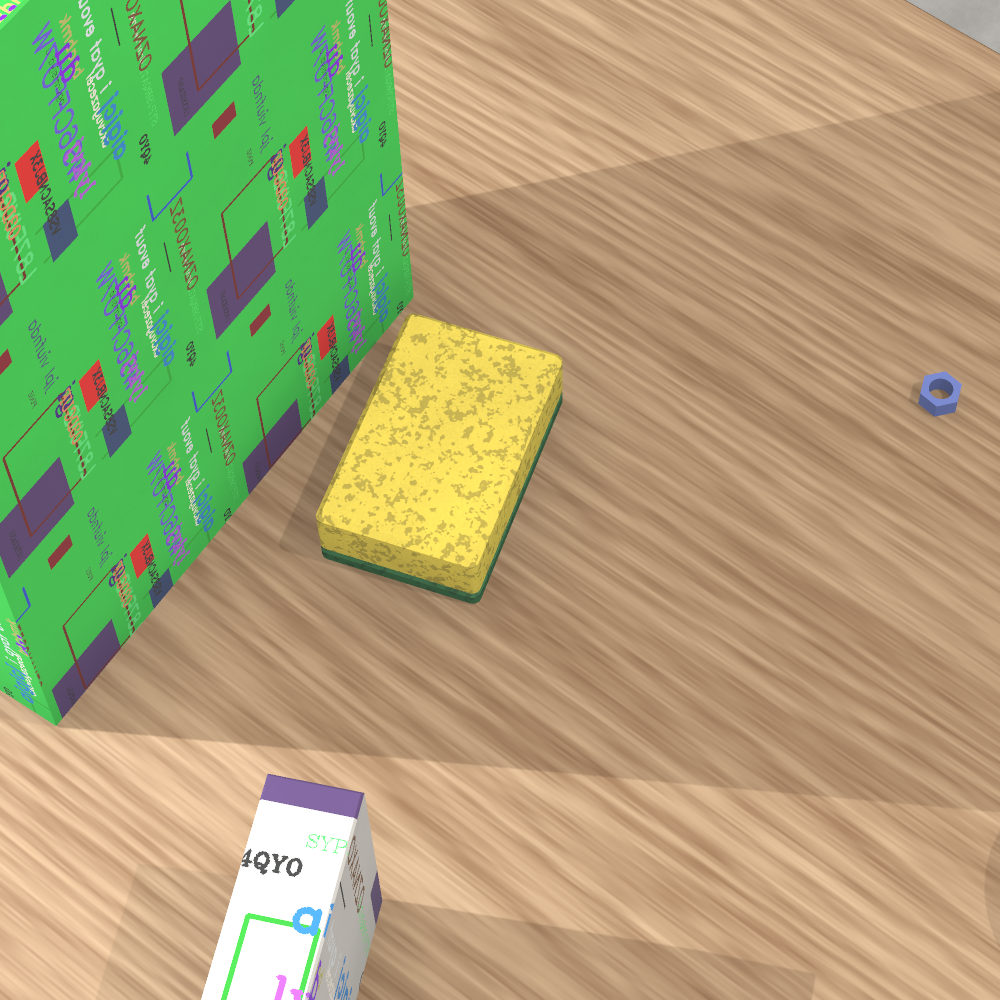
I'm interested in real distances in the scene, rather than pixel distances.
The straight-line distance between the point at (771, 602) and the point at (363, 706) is 13.8 cm.
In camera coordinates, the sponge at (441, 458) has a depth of 86.9 cm.
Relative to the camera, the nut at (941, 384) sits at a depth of 90.7 cm.
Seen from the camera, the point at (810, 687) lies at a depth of 85.4 cm.
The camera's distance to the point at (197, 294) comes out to 78.7 cm.
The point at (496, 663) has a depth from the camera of 86.1 cm.
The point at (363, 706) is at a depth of 85.4 cm.
